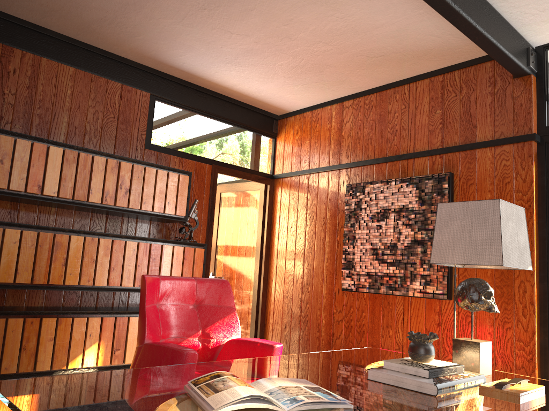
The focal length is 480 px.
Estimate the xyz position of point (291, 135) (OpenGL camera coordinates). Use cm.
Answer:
(17, 68, -459)

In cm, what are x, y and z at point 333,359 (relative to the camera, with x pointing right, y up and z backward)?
(27, -70, -215)

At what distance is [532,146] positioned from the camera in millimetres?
2957

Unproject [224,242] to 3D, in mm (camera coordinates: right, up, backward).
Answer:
(-511, -384, -4897)

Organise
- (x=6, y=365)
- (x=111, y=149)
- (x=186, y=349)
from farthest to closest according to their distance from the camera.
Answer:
(x=111, y=149) > (x=6, y=365) > (x=186, y=349)

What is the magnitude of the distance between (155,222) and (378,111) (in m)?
2.01

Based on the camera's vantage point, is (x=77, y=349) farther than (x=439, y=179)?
No

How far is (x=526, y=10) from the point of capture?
270 centimetres

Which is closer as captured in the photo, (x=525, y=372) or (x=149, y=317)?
(x=149, y=317)

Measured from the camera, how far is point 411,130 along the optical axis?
3615mm

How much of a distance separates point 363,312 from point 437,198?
105 centimetres

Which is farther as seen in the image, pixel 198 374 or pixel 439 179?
pixel 439 179

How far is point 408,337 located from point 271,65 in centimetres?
244

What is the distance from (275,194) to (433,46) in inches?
80.3

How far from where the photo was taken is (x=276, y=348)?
237 cm

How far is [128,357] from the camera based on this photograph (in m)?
3.23

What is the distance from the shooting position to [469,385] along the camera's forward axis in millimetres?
1719

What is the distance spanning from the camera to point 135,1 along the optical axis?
2.88 m

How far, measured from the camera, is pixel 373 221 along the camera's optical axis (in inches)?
145

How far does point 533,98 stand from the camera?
118 inches

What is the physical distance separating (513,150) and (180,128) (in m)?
2.54

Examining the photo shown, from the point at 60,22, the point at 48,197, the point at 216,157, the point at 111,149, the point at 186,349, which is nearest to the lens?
the point at 186,349

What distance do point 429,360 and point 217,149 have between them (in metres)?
2.91
